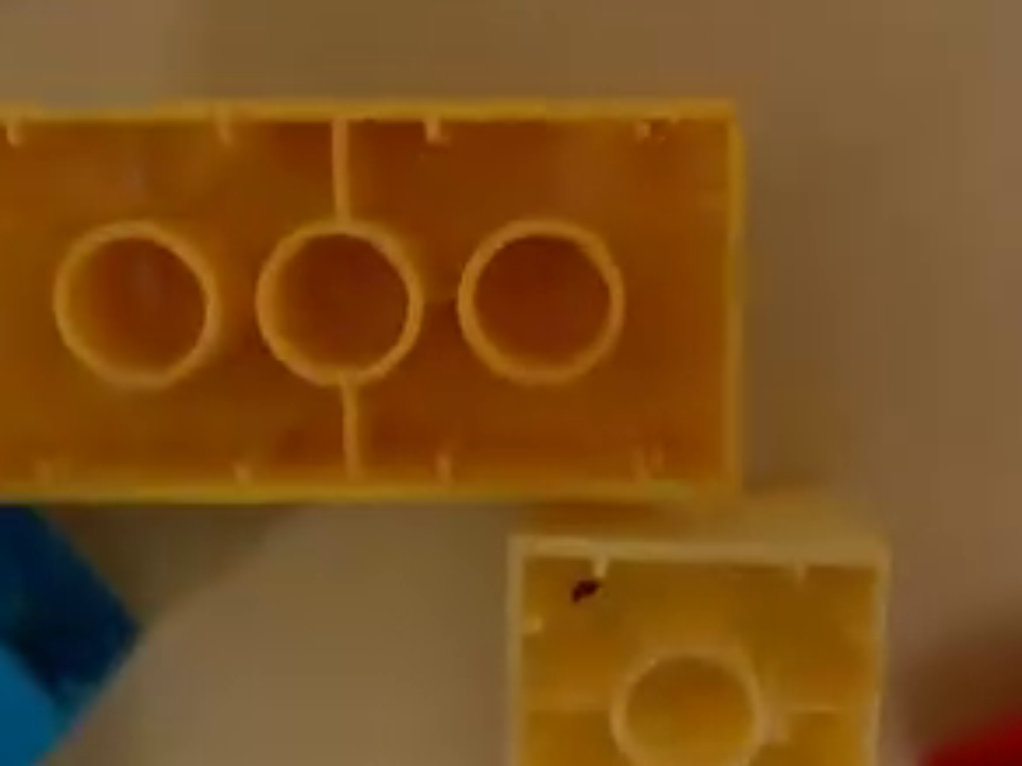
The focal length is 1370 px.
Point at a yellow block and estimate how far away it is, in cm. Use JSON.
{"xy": [225, 302], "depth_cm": 11.3}
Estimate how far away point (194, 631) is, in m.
0.142
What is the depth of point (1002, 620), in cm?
14.4
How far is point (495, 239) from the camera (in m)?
0.110
